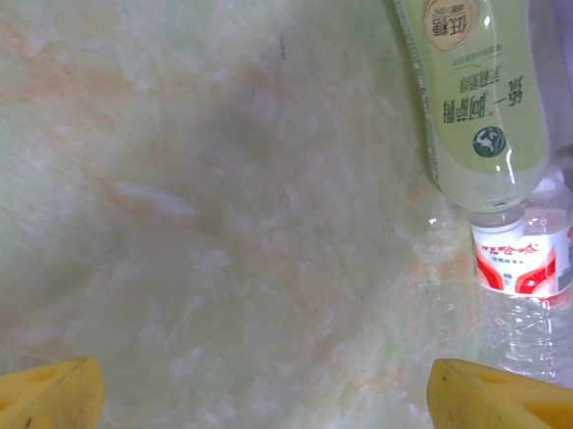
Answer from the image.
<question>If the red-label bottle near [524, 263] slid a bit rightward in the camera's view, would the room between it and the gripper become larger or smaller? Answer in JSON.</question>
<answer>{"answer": "larger"}</answer>
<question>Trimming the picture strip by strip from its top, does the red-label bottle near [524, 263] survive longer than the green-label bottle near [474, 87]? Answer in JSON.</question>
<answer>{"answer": "yes"}</answer>
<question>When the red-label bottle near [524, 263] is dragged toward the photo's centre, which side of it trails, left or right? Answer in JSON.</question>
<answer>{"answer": "right"}</answer>
